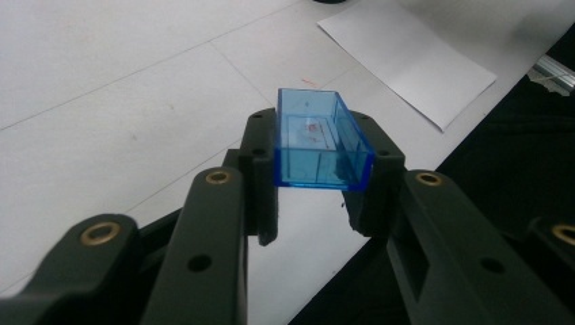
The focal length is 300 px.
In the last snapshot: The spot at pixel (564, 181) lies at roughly 9.3 in from the camera.
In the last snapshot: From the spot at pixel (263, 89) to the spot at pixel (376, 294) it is 6.5 in.
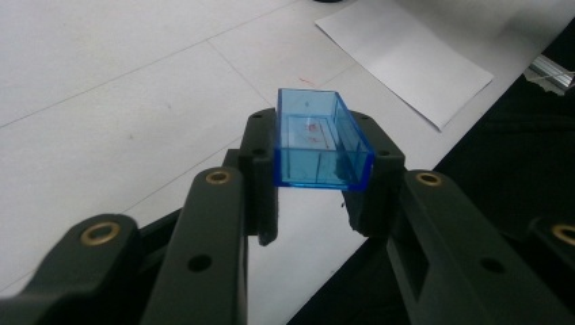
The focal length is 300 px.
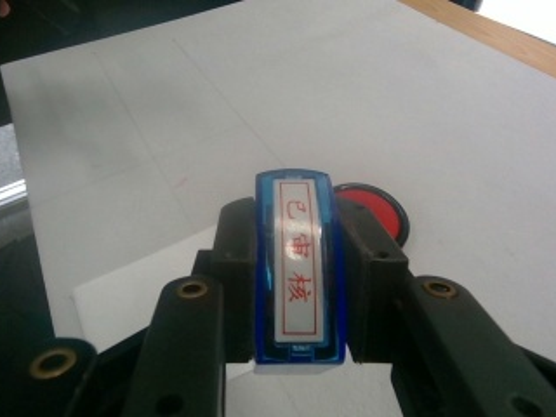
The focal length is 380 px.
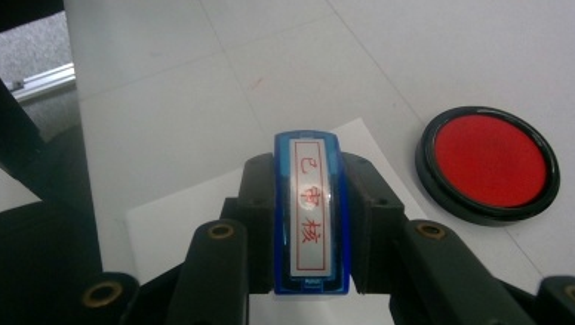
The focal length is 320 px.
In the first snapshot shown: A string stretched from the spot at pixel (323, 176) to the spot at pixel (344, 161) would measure 0.3 in.
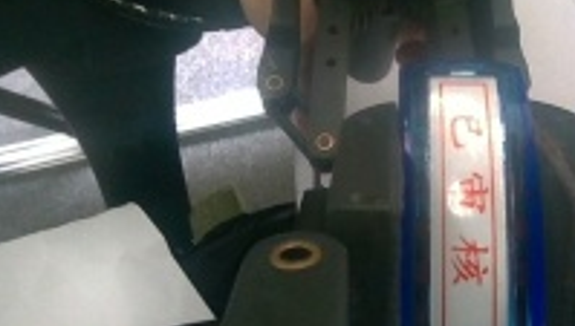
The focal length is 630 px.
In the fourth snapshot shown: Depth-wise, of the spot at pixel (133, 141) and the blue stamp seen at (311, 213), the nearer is the blue stamp seen at (311, 213).
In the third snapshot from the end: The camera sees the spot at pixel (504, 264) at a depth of 10.2 in.
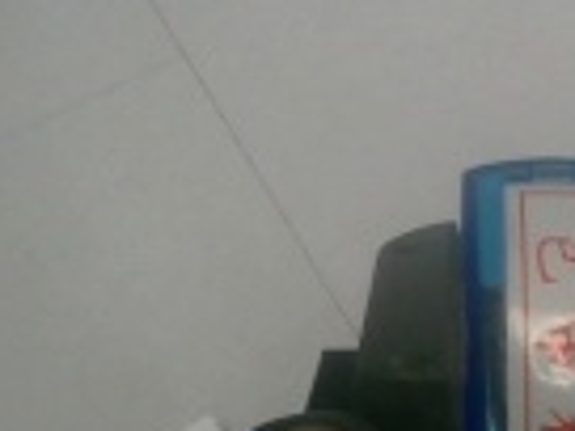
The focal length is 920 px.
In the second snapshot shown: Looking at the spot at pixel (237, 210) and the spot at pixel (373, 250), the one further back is the spot at pixel (373, 250).
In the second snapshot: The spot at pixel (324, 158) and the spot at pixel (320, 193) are 4.5 in apart.
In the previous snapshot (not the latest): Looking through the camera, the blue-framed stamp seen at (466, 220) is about 3.3 in away.
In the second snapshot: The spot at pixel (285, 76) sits 9.5 in from the camera.
